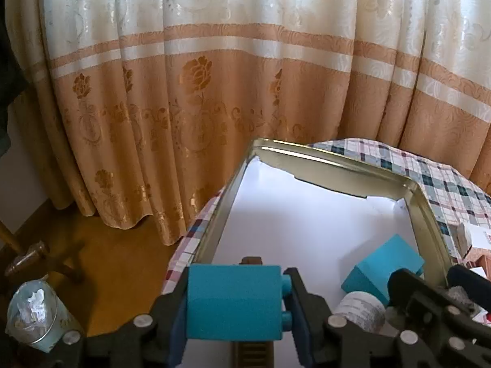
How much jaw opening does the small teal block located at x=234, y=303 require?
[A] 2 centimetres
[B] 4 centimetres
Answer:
[B]
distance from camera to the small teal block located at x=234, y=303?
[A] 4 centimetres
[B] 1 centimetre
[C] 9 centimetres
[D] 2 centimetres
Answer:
[C]
